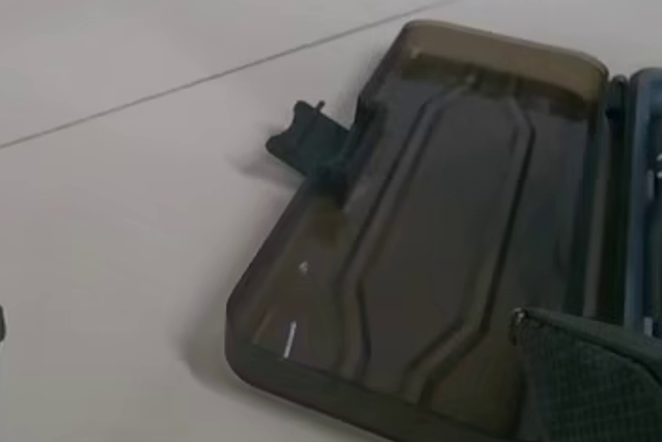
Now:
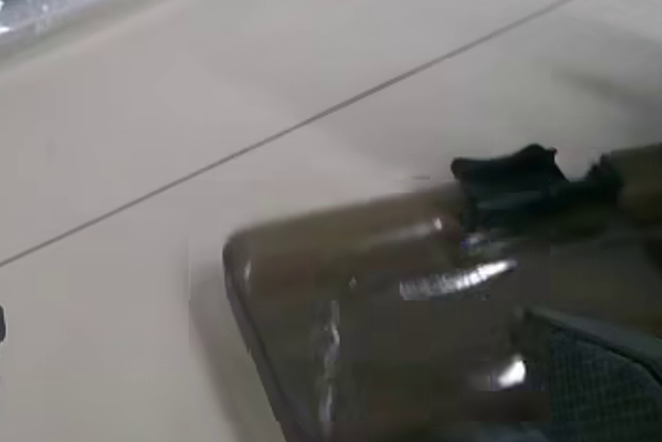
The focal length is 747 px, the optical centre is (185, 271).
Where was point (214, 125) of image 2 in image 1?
[184, 52]
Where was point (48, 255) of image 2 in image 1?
[21, 149]
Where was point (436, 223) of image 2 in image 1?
moved
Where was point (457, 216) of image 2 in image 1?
moved
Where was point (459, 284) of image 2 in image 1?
moved
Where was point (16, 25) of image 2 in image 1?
out of view
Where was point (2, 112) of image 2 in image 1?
out of view
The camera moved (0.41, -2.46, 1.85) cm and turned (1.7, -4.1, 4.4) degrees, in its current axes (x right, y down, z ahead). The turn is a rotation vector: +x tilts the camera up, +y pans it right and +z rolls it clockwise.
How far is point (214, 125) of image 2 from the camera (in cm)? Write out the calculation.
In image 1: (184, 52)
Lens distortion: small
With the camera's turn undone = (184, 52) rotated by (-1.7, 4.1, -4.4) degrees = (221, 74)
Shift in y = 74 − 125 = -51 px
Pixels from centre = 74 − 271 = -197 px
Depth = (focal length × move down − pixels from centre × move ahead) / shift = (747 × (-2.46) − (-197) × 1.85) / (-51) = (-1837.62 − (-364.45)) / (-51) = -1473.17 / (-51) = 28.9 cm
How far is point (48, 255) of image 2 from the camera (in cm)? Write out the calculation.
In image 1: (21, 149)
Lens distortion: small
With the camera's turn undone = (21, 149) rotated by (-1.7, 4.1, -4.4) degrees = (69, 184)
Shift in y = 184 − 255 = -71 px
Pixels from centre = 184 − 271 = -87 px
Depth = (focal length × move down − pixels from centre × move ahead) / shift = (747 × (-2.46) − (-87) × 1.85) / (-71) = (-1837.62 − (-160.95)) / (-71) = -1676.67 / (-71) = 23.6 cm
